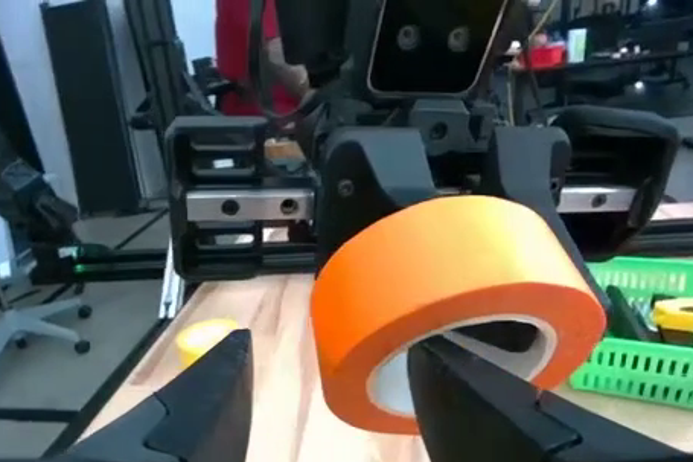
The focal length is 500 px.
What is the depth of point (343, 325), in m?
0.10
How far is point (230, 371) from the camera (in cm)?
8.3
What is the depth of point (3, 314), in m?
2.47
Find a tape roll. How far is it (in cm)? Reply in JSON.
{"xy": [460, 264], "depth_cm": 9.5}
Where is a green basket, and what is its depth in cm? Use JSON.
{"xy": [664, 374], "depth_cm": 33.8}
